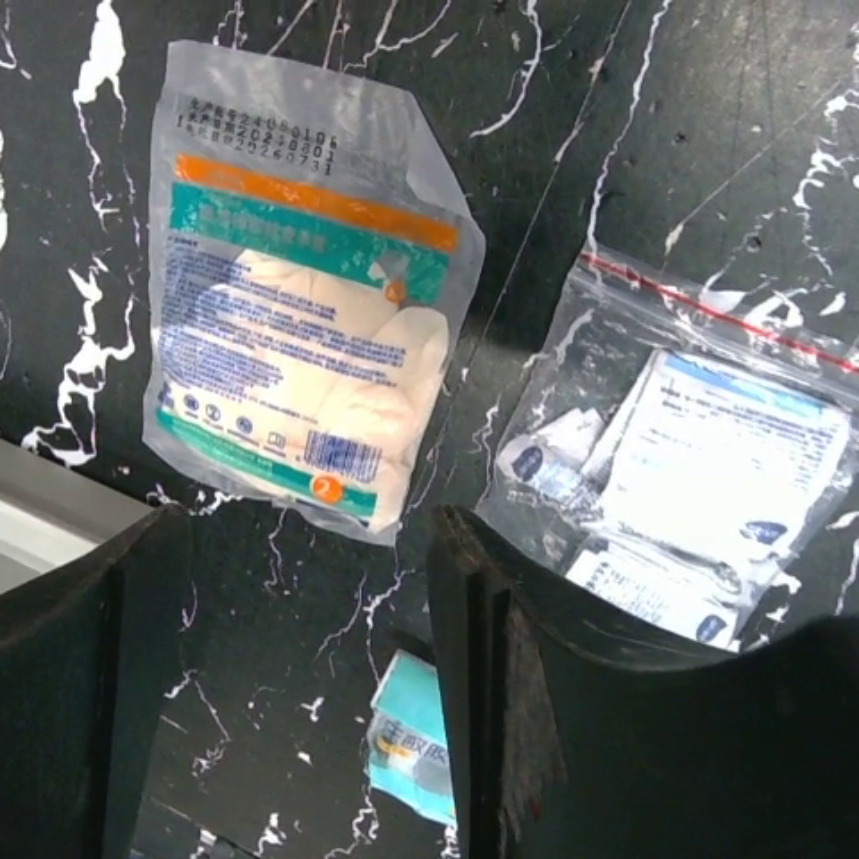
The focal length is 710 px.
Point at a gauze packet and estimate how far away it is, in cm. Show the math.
Pixel: (299, 367)
Endpoints: (241, 492), (345, 75)
Size in the image = sqrt((345 - 241)^2 + (492 - 75)^2) = 430 px
Real size: about 12.8 cm
Depth = focal length * real size / size in the image = 710 * 12.8 / 430 = 21.1 cm
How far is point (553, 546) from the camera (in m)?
0.21
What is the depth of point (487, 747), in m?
0.09
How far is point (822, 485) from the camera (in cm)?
17.8
